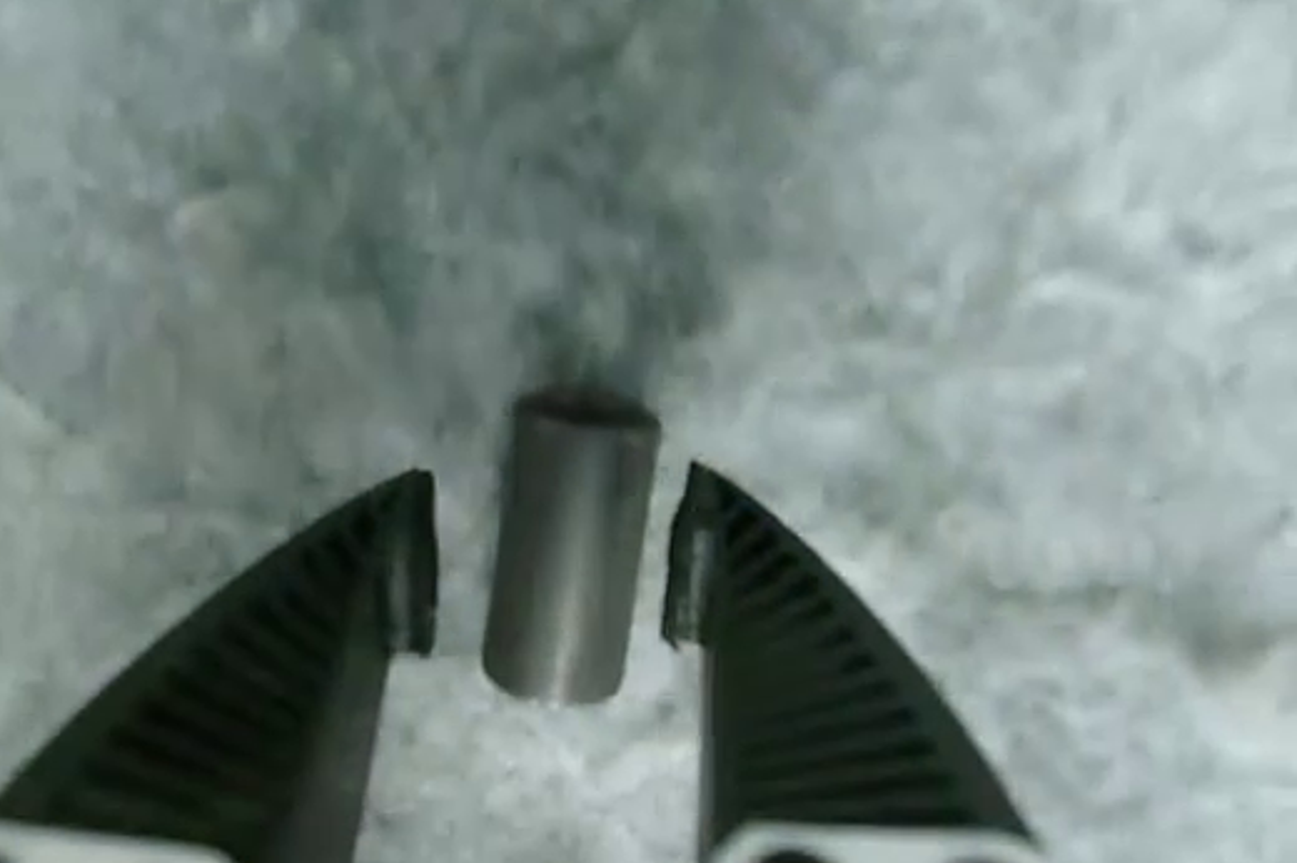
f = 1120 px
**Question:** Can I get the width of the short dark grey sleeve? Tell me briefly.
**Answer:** Something like 17 mm.

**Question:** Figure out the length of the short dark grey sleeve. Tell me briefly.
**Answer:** About 36 mm.

